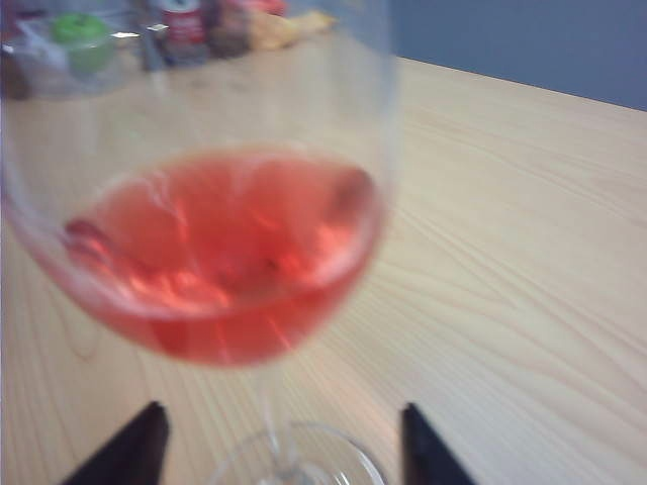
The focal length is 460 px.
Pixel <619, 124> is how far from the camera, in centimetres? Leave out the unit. 47.9
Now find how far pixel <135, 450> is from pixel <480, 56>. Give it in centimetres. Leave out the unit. 72.3
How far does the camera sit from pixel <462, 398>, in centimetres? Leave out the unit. 21.5
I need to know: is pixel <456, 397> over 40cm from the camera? No.
